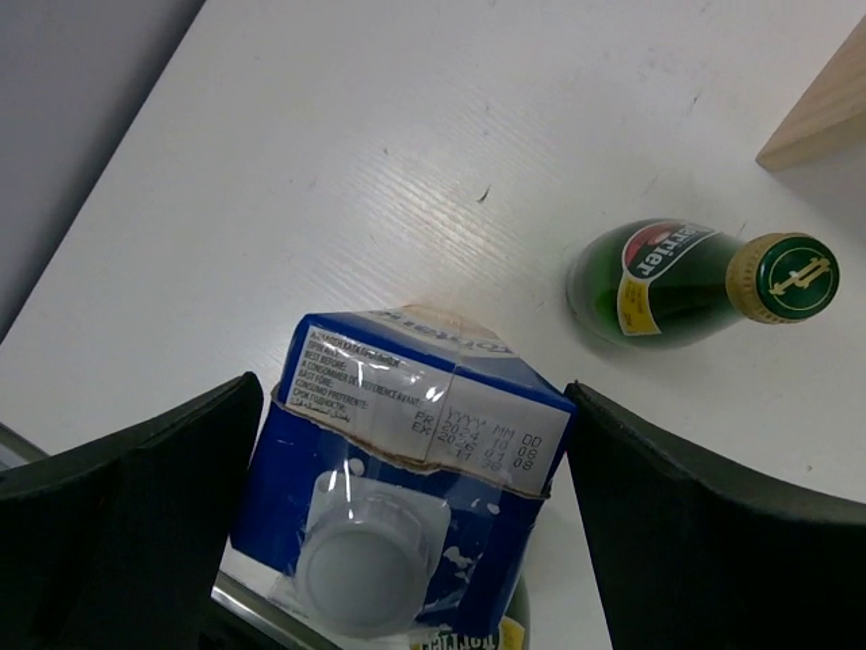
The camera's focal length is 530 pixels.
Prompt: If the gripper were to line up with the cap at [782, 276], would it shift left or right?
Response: right

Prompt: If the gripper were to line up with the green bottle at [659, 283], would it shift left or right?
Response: right

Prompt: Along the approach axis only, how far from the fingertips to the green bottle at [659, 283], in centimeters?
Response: 6.9cm

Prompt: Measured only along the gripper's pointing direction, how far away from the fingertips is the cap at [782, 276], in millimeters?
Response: 31mm

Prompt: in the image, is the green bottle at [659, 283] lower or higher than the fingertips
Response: higher

